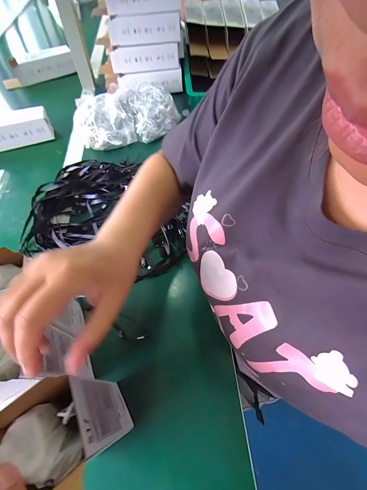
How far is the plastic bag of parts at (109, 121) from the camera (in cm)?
62.1
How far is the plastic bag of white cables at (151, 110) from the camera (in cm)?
62.1
